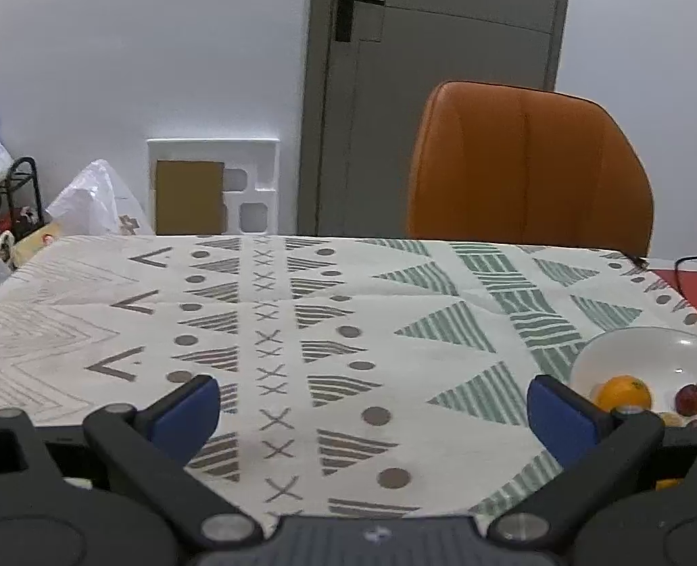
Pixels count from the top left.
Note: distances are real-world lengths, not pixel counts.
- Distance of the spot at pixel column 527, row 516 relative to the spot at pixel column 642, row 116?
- 144.1 cm
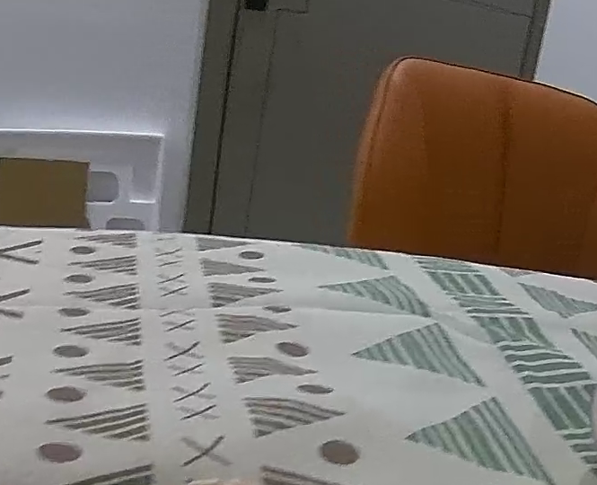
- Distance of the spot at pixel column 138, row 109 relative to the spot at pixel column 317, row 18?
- 50.3 cm
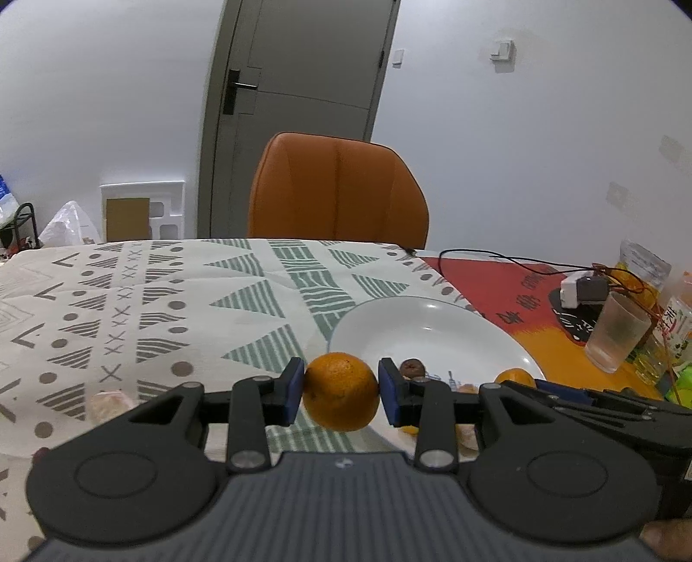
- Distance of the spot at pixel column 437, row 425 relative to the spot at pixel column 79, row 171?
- 182.3 cm
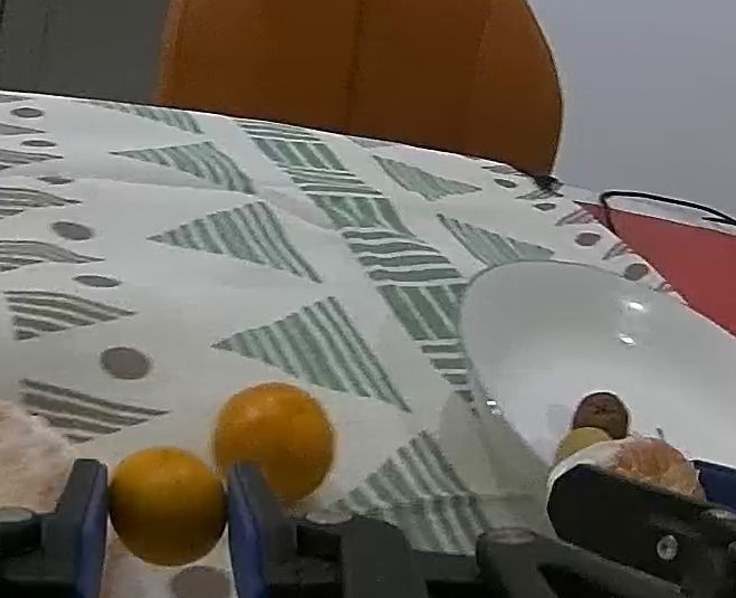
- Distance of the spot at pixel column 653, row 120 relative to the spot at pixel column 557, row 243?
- 75.3 cm
